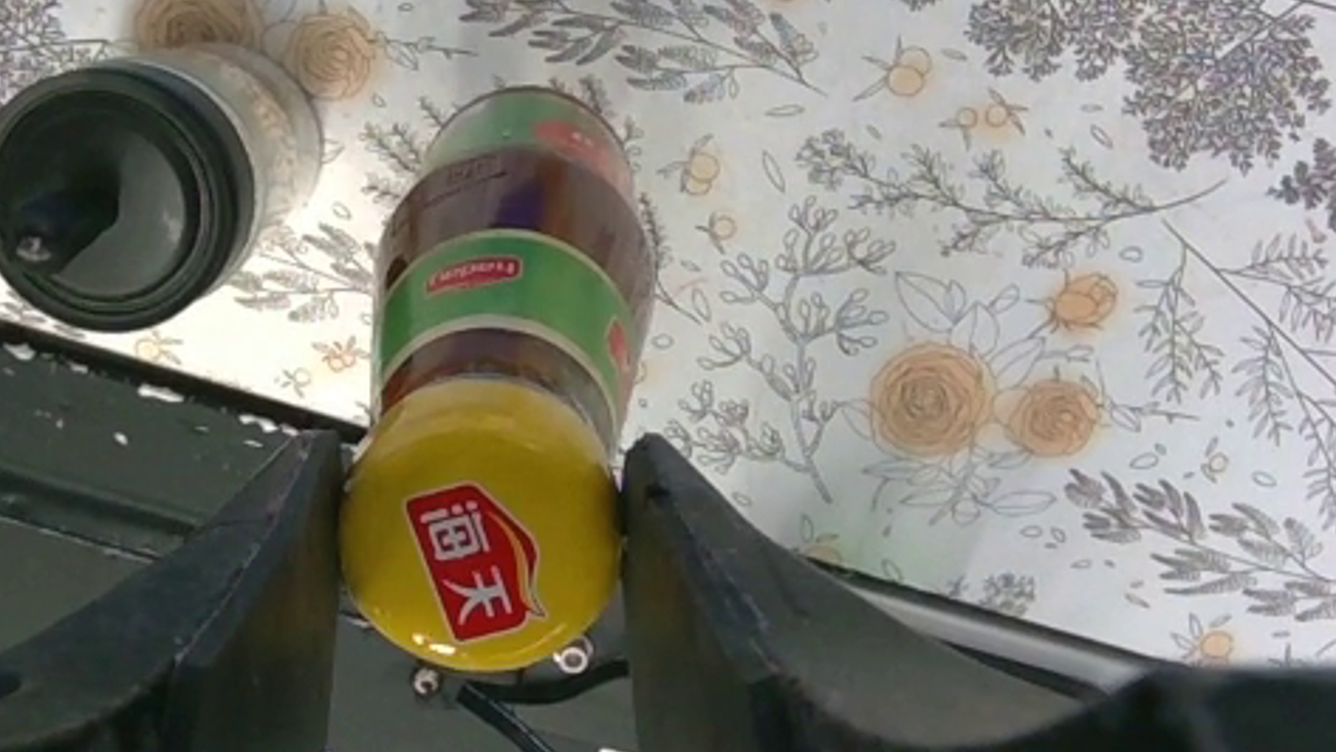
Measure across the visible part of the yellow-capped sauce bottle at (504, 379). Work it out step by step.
Physical size ~ 3.4 cm
Opposite edges: (376, 363), (629, 395)
Size in pixels = sqrt((629 - 376)**2 + (395 - 363)**2) = 255 px
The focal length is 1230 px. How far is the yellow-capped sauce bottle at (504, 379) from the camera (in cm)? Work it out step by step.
Distance from the camera = focal length * physical size / size in pixels = 1230 * 3.4 / 255 = 16.4 cm
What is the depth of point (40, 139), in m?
0.278
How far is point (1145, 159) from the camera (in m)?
0.373
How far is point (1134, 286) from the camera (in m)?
0.384
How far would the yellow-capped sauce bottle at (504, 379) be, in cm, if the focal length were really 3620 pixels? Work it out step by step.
Distance from the camera = focal length * physical size / size in pixels = 3620 * 3.4 / 255 = 48.3 cm
